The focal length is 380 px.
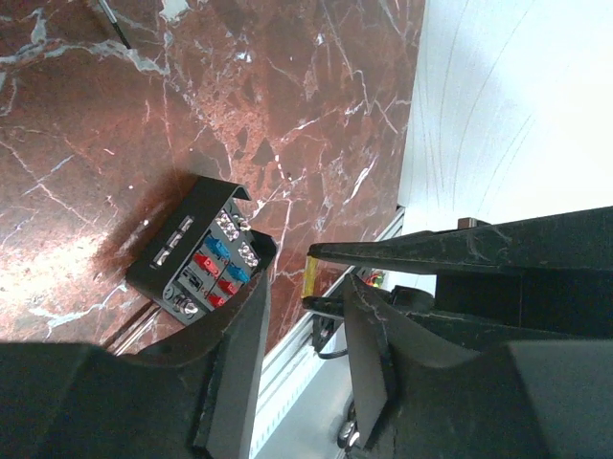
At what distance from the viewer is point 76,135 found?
0.576ft

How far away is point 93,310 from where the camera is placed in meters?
0.208

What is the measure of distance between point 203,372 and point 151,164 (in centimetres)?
17.9

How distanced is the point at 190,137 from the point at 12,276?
0.121m

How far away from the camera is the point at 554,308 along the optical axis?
0.144 meters

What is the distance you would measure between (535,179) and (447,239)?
2.080 feet

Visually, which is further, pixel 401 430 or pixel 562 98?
pixel 562 98

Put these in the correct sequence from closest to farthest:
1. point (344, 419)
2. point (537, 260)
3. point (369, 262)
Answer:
point (537, 260) → point (369, 262) → point (344, 419)

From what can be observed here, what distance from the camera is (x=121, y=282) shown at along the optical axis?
0.219m

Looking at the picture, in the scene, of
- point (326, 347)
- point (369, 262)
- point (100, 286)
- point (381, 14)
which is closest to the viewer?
point (369, 262)

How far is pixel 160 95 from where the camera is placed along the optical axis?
210 mm

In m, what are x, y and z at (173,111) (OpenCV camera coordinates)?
(-0.079, -0.071, 0.221)

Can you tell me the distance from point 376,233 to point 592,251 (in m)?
0.547

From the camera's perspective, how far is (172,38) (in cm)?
20.8

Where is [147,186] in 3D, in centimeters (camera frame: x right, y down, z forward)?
(-9.4, -2.6, 21.9)

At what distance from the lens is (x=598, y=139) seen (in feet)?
1.955

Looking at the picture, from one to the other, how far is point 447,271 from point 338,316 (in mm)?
47

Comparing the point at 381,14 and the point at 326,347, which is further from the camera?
the point at 326,347

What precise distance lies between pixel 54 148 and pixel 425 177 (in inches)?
26.85

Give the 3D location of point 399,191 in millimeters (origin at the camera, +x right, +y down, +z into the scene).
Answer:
(194, -83, 791)

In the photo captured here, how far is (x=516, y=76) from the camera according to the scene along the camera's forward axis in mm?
610

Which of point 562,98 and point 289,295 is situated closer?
point 289,295

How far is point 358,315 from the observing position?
0.102m
